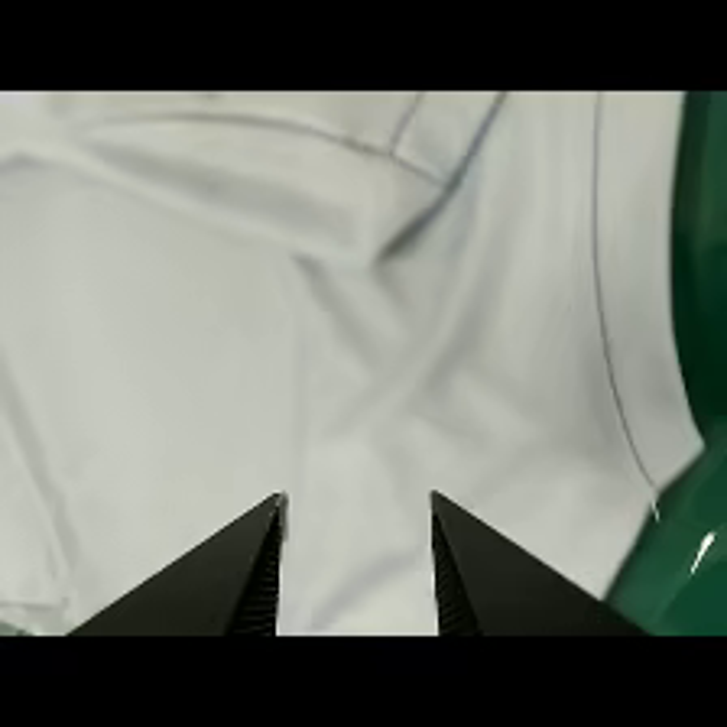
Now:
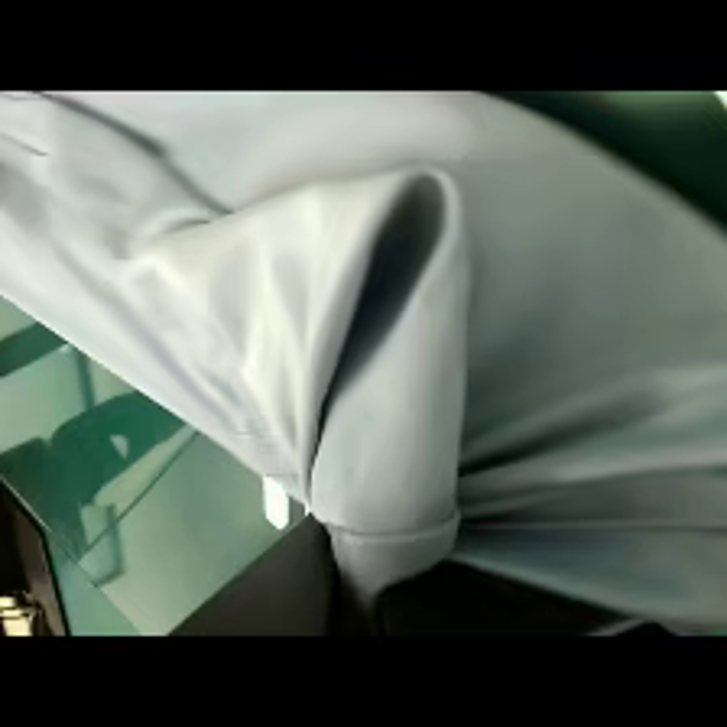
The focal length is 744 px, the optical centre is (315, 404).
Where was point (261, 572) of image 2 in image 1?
on the gripper
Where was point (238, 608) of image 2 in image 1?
on the gripper
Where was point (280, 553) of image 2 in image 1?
on the gripper
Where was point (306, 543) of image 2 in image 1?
on the gripper
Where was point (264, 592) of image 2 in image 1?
on the gripper
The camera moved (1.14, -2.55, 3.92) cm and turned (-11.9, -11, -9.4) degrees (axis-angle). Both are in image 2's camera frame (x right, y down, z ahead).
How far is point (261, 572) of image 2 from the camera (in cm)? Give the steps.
Match in image 1: it moves with the camera, so can't triangulate
Depth by eye ≈ 12.3 cm
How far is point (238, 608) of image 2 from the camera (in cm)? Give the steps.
Match in image 1: it moves with the camera, so can't triangulate
Depth by eye ≈ 11.1 cm
